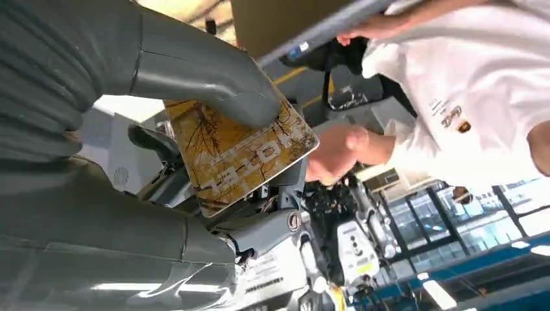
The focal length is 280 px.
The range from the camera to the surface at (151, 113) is 579 millimeters.
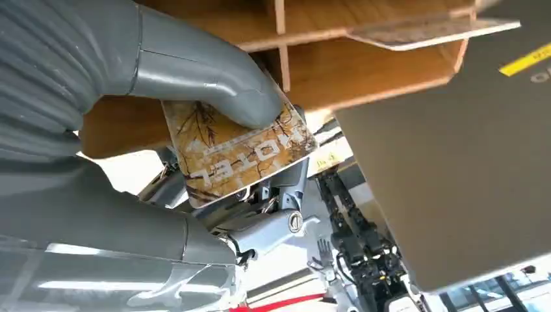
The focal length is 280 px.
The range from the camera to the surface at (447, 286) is 166 millimeters.
